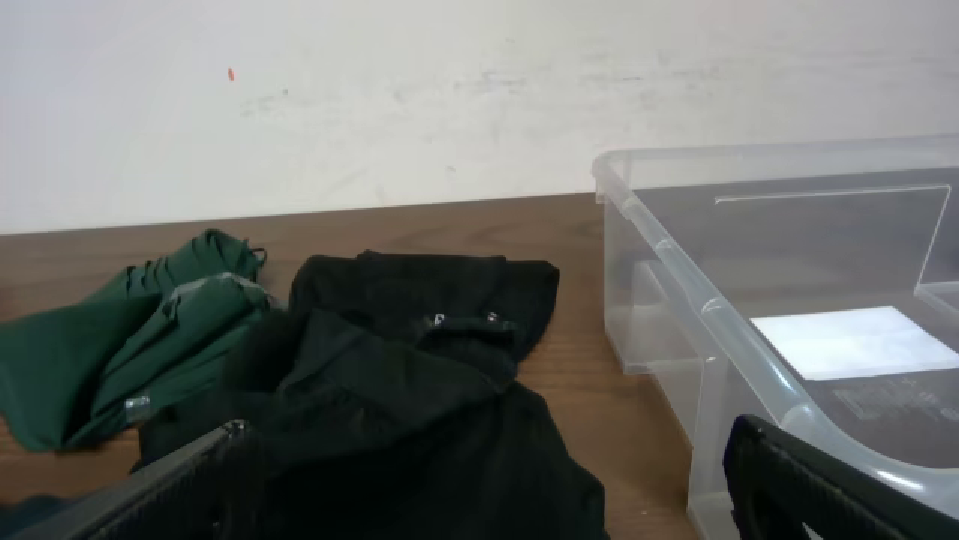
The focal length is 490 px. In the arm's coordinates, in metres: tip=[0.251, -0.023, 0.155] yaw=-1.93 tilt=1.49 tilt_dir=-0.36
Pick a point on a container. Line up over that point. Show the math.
Container: at (760, 231)
Spot straight below the gripper: below the image
Gap right in the image ≈ 0.214 m
Gap up in the image ≈ 0.276 m
Image right, in the arm's axes = (cos(yaw), sin(yaw)) = (cos(-1.93), sin(-1.93)) = (-0.352, -0.936)
Image up, in the arm's axes = (-sin(yaw), cos(yaw)) = (0.936, -0.352)
Move = gap right × image right + gap up × image up = 0.214 × (-0.352, -0.936) + 0.276 × (0.936, -0.352) = (0.183, -0.297) m
Goal = tip + move = (0.251, -0.023) + (0.183, -0.297) = (0.434, -0.320) m
Length of the move = √(0.183² + (-0.297)²) = 0.349 m
Lined up before the move (within 0.02 m)? 0.349 ≥ 0.02, so no
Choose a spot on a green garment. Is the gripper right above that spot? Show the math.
Green garment: at (135, 344)
Spot straight below the gripper: below the image
Gap right in the image ≈ -0.226 m
Gap up in the image ≈ 0.179 m
Image right, in the arm's axes = (cos(yaw), sin(yaw)) = (cos(-1.93), sin(-1.93)) = (-0.352, -0.936)
Image up, in the arm's axes = (-sin(yaw), cos(yaw)) = (0.936, -0.352)
Move = gap right × image right + gap up × image up = -0.226 × (-0.352, -0.936) + 0.179 × (0.936, -0.352) = (0.247, 0.149) m
Goal = tip + move = (0.251, -0.023) + (0.247, 0.149) = (0.498, 0.126) m
Length of the move = √(0.247² + 0.149²) = 0.288 m
Lined up (within 0.02 m)? 0.288 ≥ 0.02, so no
